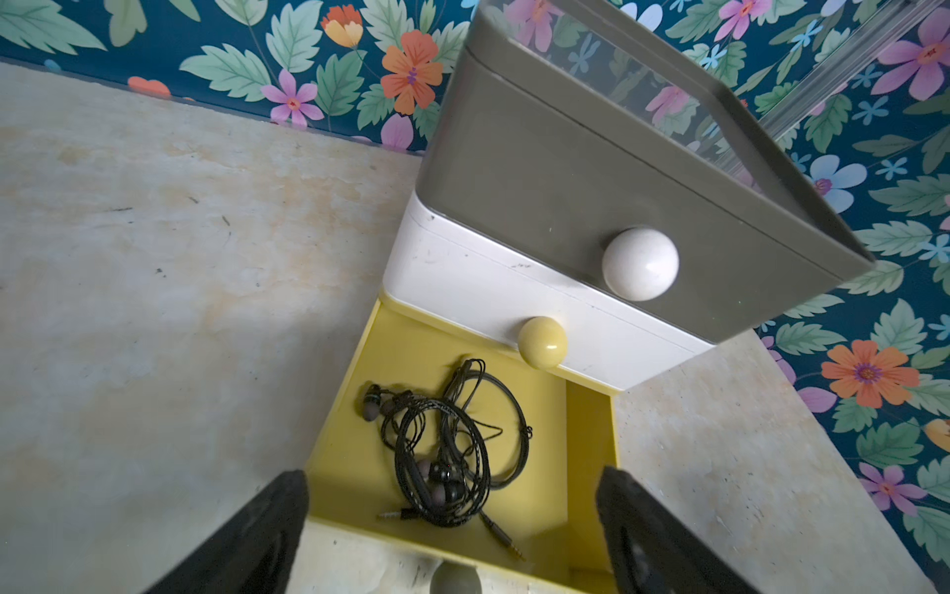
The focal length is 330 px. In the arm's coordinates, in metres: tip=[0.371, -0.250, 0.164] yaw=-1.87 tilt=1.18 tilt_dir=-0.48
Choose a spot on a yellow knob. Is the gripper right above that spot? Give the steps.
Yellow knob: at (542, 337)
Where the gripper would land: (363, 538)
Gap right in the picture: about 0.063 m
Gap up in the picture: about 0.080 m
Picture right, in the arm's axes = (cos(yaw), sin(yaw)) = (cos(-1.87), sin(-1.87)) = (-0.295, -0.956)
Picture up, in the arm's axes = (-sin(yaw), cos(yaw)) = (0.956, -0.295)
Move = gap right * picture right + gap up * picture up = 0.063 * (-0.295, -0.956) + 0.080 * (0.956, -0.295) = (0.058, -0.084) m
New position = tip + move = (0.371, -0.250) + (0.058, -0.084) = (0.429, -0.334) m
Distance to move = sqrt(0.058^2 + (-0.084)^2) = 0.102 m
Lined up (within 0.02 m)? 0.102 >= 0.02, so no
